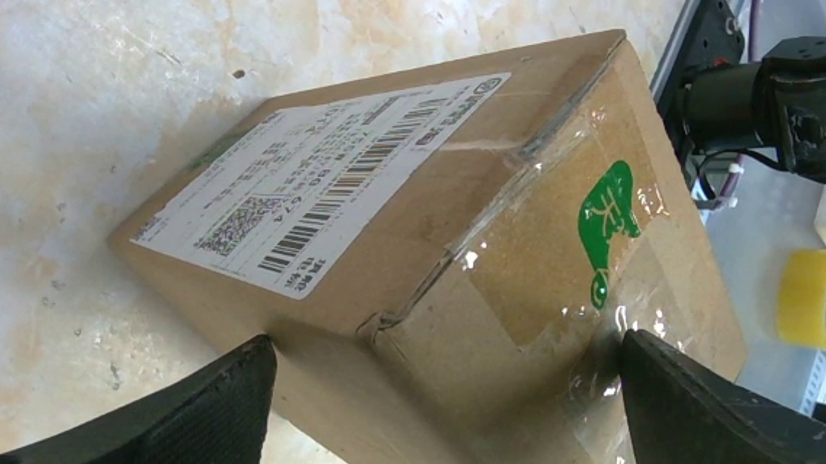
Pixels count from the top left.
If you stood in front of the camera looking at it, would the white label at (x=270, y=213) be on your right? yes
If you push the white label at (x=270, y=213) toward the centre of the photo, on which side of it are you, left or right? left
